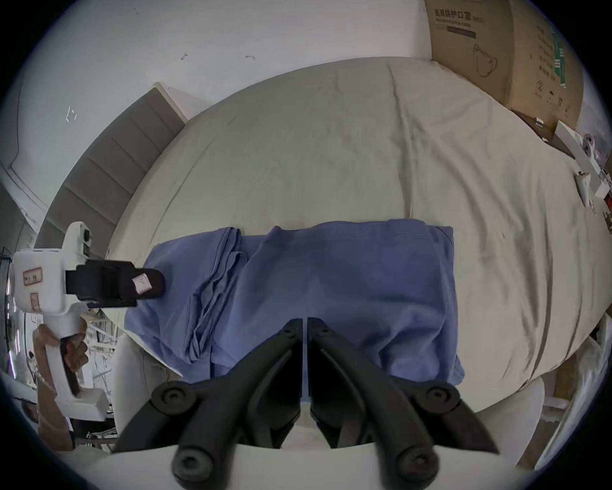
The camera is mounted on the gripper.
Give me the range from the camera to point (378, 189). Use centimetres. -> about 20.3 cm
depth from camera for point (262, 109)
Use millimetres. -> about 444 mm
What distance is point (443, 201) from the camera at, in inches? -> about 6.7 in
